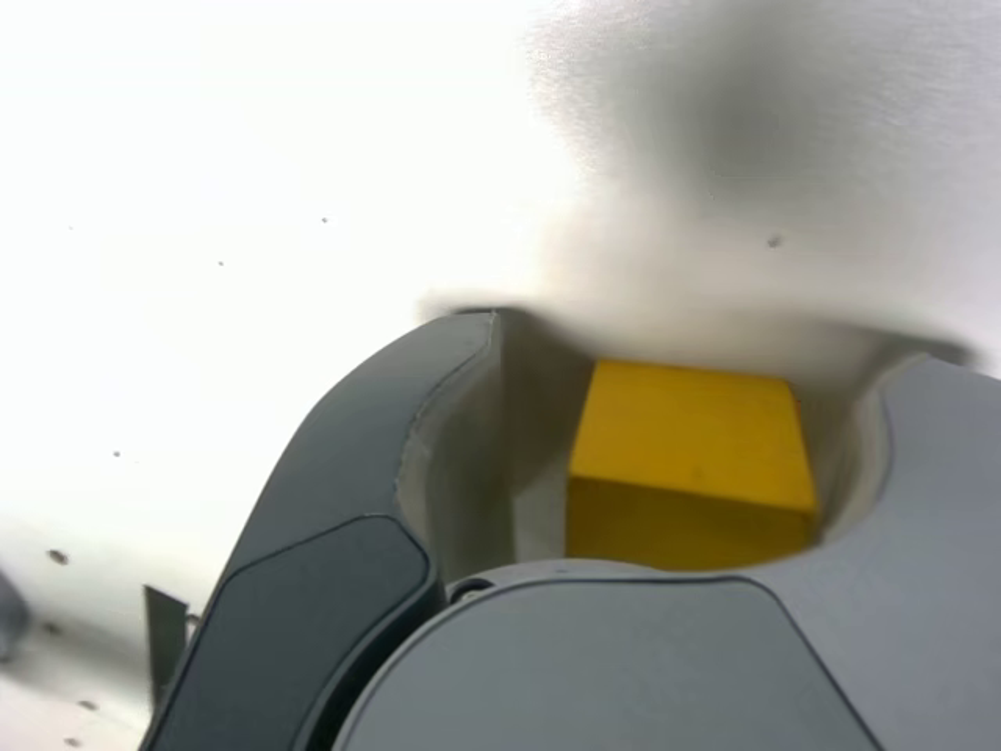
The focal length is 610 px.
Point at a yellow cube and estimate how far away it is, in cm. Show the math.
Location: (690, 470)
Opposite edges: (572, 458), (811, 482)
Span in the image = sqrt((811 - 572)**2 + (482 - 458)**2) = 240 px
Actual span ~ 4.0 cm
Distance = focal length * actual span / span in the image = 610 * 4.0 / 240 = 10.2 cm
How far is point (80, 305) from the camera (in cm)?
17.2
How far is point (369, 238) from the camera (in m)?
0.136
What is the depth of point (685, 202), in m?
0.114
